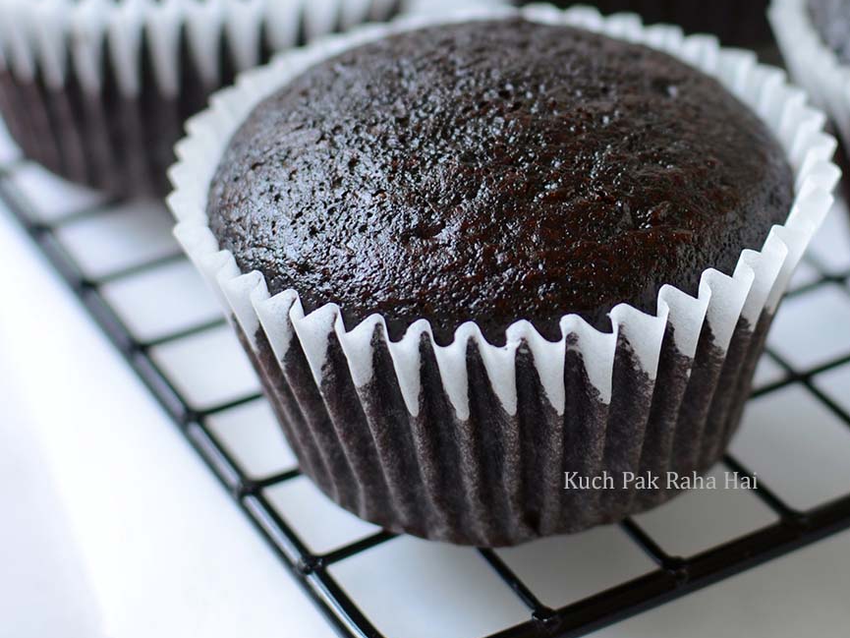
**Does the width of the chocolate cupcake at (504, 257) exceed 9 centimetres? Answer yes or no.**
No.

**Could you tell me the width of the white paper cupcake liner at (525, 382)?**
Probably around 5.7 centimetres.

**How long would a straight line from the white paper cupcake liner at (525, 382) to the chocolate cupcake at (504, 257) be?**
I'd say 1.3 centimetres.

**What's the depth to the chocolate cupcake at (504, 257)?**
Around 22.8 centimetres.

